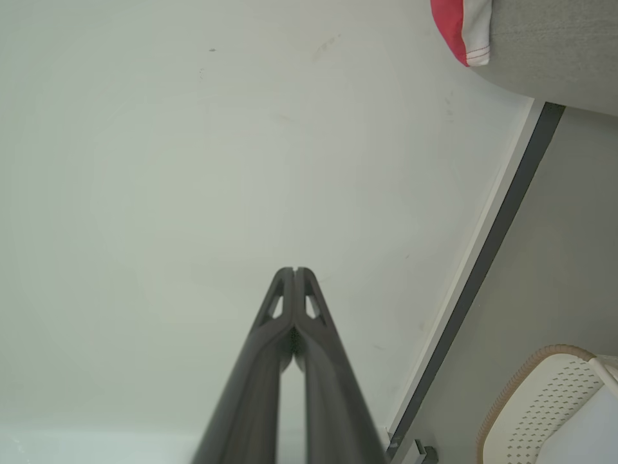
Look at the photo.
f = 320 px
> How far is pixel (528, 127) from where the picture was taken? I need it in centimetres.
55.6 centimetres
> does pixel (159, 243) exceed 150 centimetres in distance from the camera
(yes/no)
no
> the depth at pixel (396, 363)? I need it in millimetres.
827 millimetres
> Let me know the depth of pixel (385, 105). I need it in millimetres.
528 millimetres
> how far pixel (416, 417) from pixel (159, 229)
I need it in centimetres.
91.1 centimetres
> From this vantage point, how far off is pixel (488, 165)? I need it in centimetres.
59.2 centimetres
